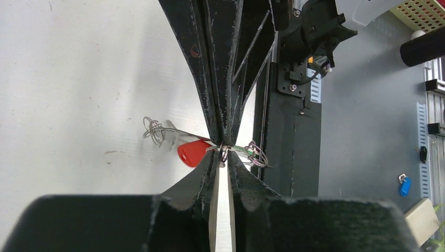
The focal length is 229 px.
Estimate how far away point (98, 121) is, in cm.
33.7
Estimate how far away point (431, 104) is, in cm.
64.8
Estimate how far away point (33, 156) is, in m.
0.303
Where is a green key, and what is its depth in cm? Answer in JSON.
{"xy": [252, 152], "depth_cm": 42.0}
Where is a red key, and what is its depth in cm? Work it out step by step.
Position in the image: (193, 153)
Endpoints: (183, 162), (199, 140)
Apparent size = sqrt((199 - 183)^2 + (162 - 140)^2) = 27 px
True size: about 4.6 cm
Depth = focal length * true size / apparent size = 229 * 4.6 / 27 = 39.0 cm
